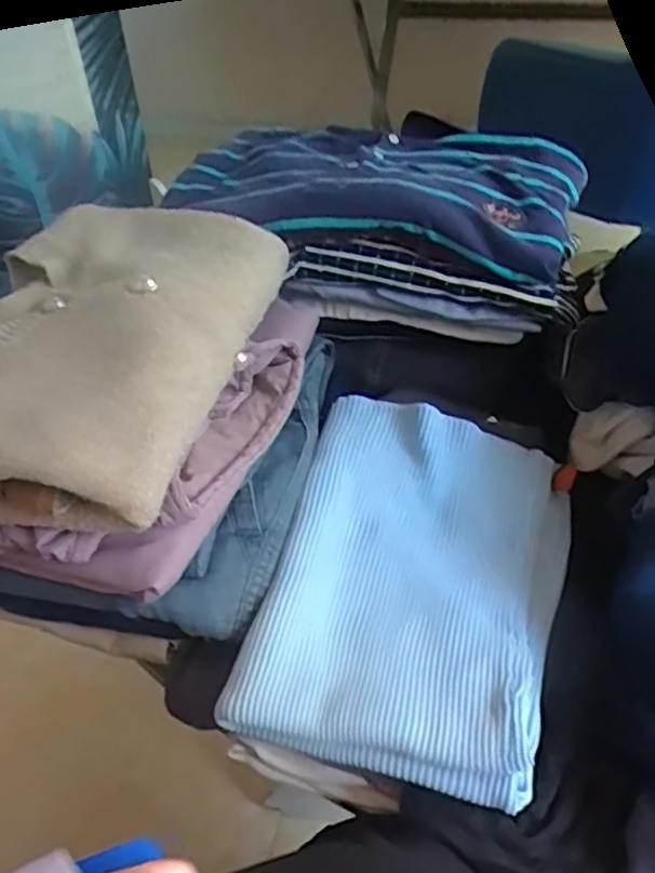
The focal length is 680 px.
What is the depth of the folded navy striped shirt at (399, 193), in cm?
61.2
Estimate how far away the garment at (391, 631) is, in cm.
44.6
